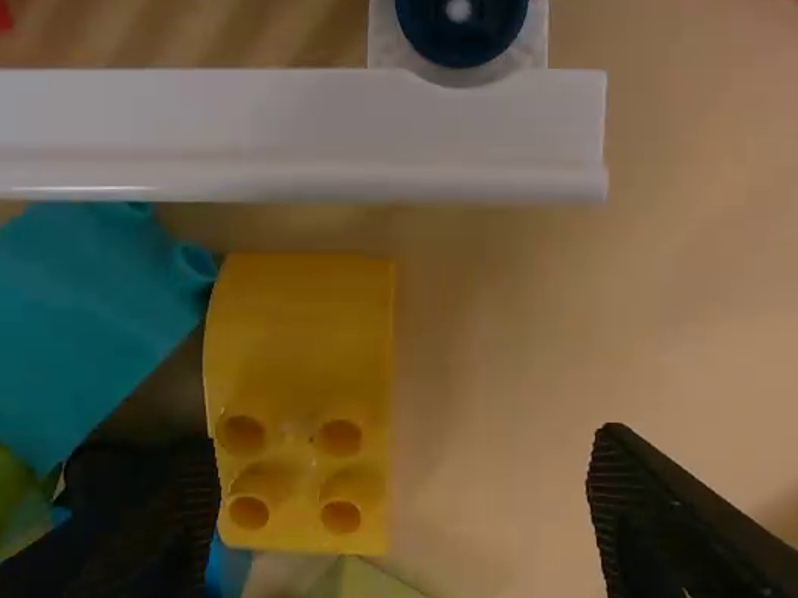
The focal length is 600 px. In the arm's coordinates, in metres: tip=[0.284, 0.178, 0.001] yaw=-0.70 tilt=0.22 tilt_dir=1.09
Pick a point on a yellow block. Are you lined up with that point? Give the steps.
Yellow block: pixel (299, 324)
Spot straight below the gripper: (411, 381)
Error right in the picture: about -0.018 m
Error up in the picture: about 0.019 m
Picture right, in the arm's axes = (cos(yaw), sin(yaw)) = (cos(-0.70), sin(-0.70)) = (0.765, -0.644)
Picture up, in the arm's axes = (-sin(yaw), cos(yaw)) = (0.644, 0.765)
Move = error right * picture right + error up * picture up = -0.018 * (0.765, -0.644) + 0.019 * (0.644, 0.765) = (-0.002, 0.026) m
Target = tip + move = (0.284, 0.178) + (-0.002, 0.026) = (0.282, 0.204) m
Length of the move = sqrt((-0.002)^2 + 0.026^2) = 0.026 m
Lined up (within 0.02 m)? 0.026 >= 0.02, so no
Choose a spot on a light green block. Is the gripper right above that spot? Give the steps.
Light green block: pixel (353, 581)
Spot straight below the gripper: (411, 381)
Error right in the picture: about -0.013 m
Error up in the picture: about -0.048 m
Picture right, in the arm's axes = (cos(yaw), sin(yaw)) = (cos(-0.70), sin(-0.70)) = (0.765, -0.644)
Picture up, in the arm's axes = (-sin(yaw), cos(yaw)) = (0.644, 0.765)
Move = error right * picture right + error up * picture up = -0.013 * (0.765, -0.644) + (-0.048) * (0.644, 0.765) = (-0.041, -0.028) m
Target = tip + move = (0.284, 0.178) + (-0.041, -0.028) = (0.243, 0.150) m
Length of the move = sqrt((-0.041)^2 + (-0.028)^2) = 0.050 m
Lined up (within 0.02 m)? 0.050 >= 0.02, so no
